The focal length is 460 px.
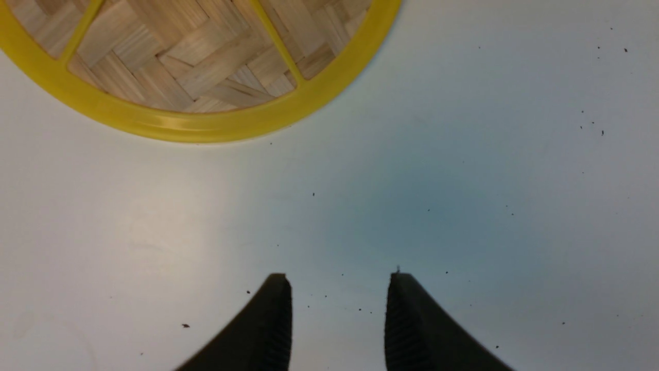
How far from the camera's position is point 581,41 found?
10.67 inches

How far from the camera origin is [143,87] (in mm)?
221

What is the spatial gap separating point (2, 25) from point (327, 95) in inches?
5.92

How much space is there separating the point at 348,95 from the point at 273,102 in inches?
1.63

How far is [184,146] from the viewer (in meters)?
0.235

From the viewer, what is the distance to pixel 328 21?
0.235 meters

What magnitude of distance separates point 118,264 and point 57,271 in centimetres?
2.8

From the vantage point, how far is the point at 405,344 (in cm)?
9.6

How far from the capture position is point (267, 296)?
0.100 m

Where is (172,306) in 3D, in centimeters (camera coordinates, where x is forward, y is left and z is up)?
(23.8, 8.0, -5.9)

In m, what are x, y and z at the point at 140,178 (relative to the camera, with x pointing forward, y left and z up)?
(0.233, 0.095, 0.007)

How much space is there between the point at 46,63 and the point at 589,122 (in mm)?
288

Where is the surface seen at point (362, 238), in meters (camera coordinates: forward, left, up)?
(0.254, -0.018, -0.026)

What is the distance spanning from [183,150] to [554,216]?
0.212m

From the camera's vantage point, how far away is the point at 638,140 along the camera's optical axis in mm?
281

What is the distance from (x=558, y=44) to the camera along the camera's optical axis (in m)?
0.268

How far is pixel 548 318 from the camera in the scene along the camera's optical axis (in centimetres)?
27.5
